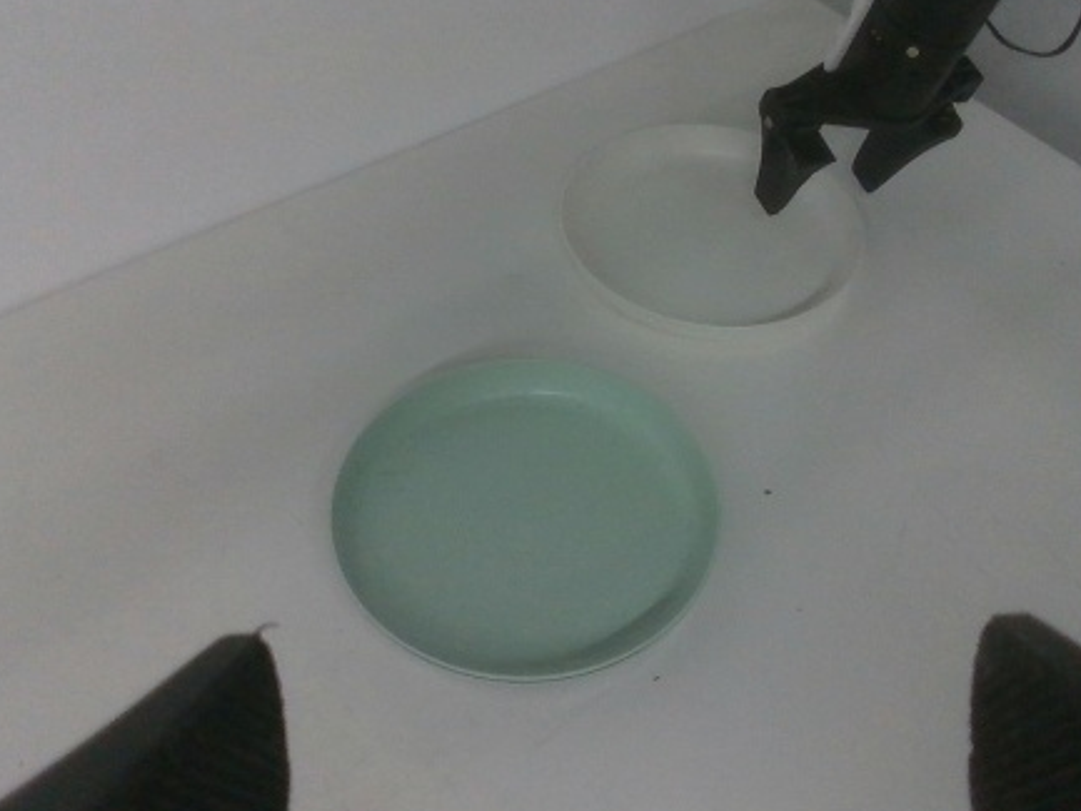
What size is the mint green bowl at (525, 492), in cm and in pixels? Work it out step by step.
True size ~ 18.6 cm
Opposite edges: (333, 520), (717, 520)
Size in the image = 717 - 333 = 384 px
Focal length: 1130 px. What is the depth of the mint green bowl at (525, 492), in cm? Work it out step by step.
Distance = focal length * true size / size in the image = 1130 * 18.6 / 384 = 54.7 cm
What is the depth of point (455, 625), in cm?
51.5
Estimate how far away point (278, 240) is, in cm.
68.0
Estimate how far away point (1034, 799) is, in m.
0.10
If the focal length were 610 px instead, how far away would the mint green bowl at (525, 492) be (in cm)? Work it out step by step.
Distance = focal length * true size / size in the image = 610 * 18.6 / 384 = 29.5 cm
